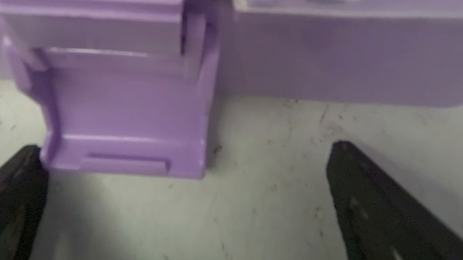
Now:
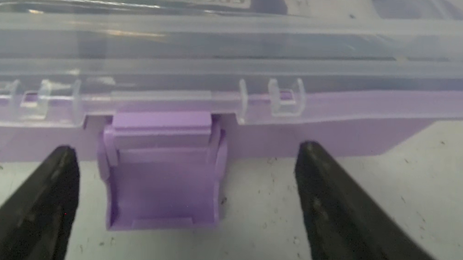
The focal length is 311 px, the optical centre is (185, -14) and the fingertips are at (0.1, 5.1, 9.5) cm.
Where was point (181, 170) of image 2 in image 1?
[148, 89]
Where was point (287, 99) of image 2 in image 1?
out of view
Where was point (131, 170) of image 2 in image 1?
[73, 84]
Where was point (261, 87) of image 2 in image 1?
out of view
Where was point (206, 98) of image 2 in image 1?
out of view
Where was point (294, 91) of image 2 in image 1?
out of view
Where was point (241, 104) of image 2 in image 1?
out of view
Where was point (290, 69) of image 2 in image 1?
out of view
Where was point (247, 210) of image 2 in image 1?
[250, 164]
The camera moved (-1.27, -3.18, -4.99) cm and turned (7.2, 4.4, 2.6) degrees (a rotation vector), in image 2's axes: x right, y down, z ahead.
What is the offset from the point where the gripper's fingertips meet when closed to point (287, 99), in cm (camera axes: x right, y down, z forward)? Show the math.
Match in image 1: out of view, so can't triangulate
Estimated depth: about 9.9 cm
Right of the camera: about 3.3 cm
Down from the camera: about 3.4 cm
From the fingertips = (right, down, depth) - fingertips = (3.3, 3.4, 9.9) - (0.1, 5.1, 9.5) = (3.2, -1.7, 0.4) cm
Between the fingers? maybe
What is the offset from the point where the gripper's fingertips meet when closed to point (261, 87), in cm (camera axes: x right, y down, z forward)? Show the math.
Match in image 1: out of view, so can't triangulate
Estimated depth: about 9.9 cm
Right of the camera: about 2.5 cm
Down from the camera: about 3.0 cm
From the fingertips = (right, down, depth) - fingertips = (2.5, 3.0, 9.9) - (0.1, 5.1, 9.5) = (2.4, -2.1, 0.4) cm
Between the fingers? maybe
